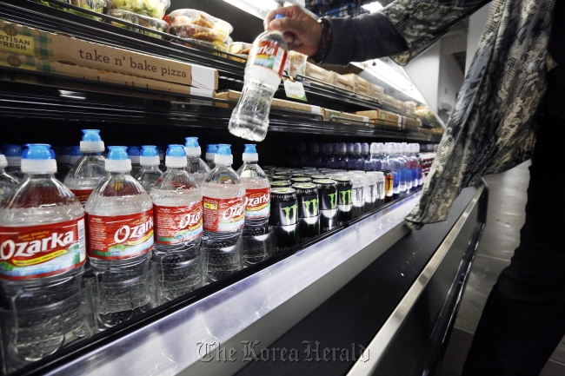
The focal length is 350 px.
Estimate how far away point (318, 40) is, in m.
0.579
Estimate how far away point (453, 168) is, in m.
0.597
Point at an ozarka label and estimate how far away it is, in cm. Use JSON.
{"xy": [120, 235], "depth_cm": 40.8}
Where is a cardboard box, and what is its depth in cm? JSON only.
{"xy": [274, 103], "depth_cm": 68.5}
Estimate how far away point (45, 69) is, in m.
0.364
